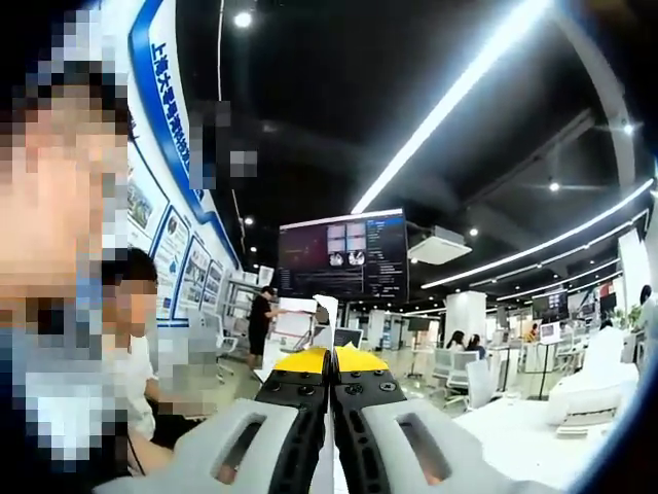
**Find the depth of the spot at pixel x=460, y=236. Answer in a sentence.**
It's roughly 311 cm from the lens.

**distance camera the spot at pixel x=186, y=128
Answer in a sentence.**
Its depth is about 141 cm.

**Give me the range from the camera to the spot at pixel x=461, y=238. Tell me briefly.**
Depth: 308 cm.

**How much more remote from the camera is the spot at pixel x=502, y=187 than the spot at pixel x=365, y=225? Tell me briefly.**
Roughly 125 cm.

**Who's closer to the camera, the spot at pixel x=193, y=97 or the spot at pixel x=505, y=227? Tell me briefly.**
Should be the spot at pixel x=193, y=97.

